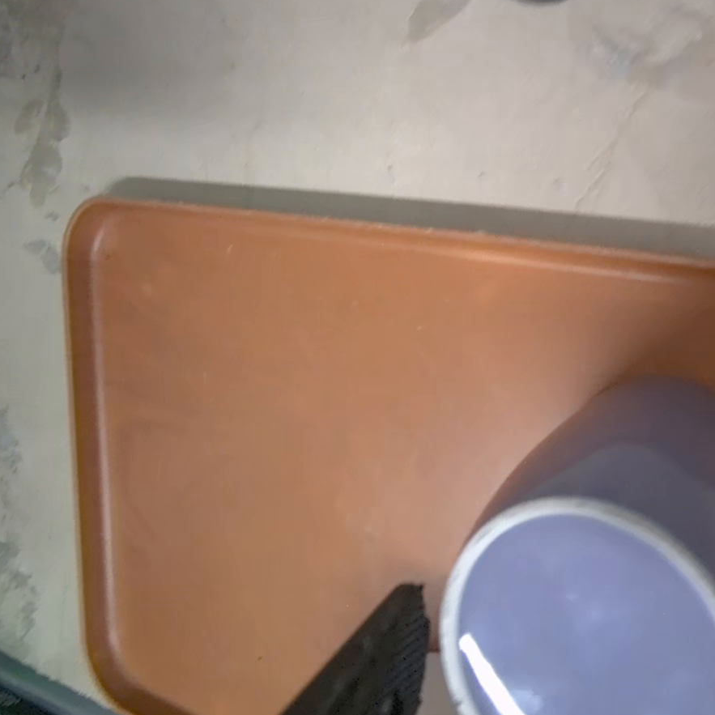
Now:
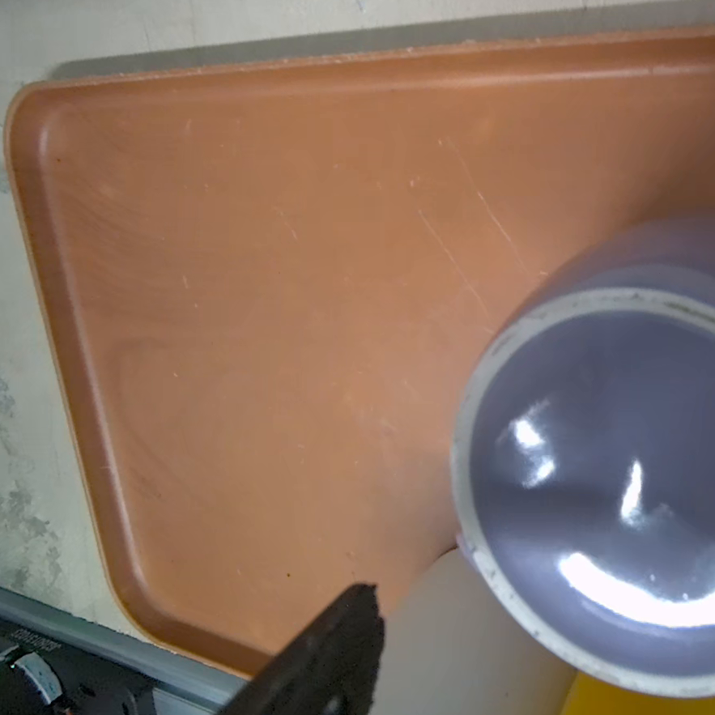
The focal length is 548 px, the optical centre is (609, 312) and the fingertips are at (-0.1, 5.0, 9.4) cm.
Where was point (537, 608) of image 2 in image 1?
out of view
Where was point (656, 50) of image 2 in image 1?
[629, 263]
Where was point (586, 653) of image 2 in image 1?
out of view
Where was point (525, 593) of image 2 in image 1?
out of view
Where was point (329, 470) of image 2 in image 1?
[311, 565]
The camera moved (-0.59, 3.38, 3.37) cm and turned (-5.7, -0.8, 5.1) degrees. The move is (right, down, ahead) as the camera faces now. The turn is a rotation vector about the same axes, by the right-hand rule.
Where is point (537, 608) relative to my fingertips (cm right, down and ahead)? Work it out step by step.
Match in image 1: out of view, so can't triangulate
Depth by eye ≈ 10.4 cm
Right of the camera ≈ -1.4 cm
Down from the camera ≈ 5.3 cm
Offset = (right, down, depth) - fingertips = (-1.4, 5.3, 10.4) - (-0.1, 5.0, 9.4) = (-1.3, 0.3, 1.0) cm
Would the fingertips close on that exact spot? maybe
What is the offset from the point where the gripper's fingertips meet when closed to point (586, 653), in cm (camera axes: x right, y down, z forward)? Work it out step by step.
Match in image 1: out of view, so can't triangulate
Depth by eye ≈ 10.1 cm
Right of the camera ≈ -0.4 cm
Down from the camera ≈ 5.9 cm
Offset = (right, down, depth) - fingertips = (-0.4, 5.9, 10.1) - (-0.1, 5.0, 9.4) = (-0.3, 0.9, 0.7) cm
Would the fingertips close on that exact spot? maybe
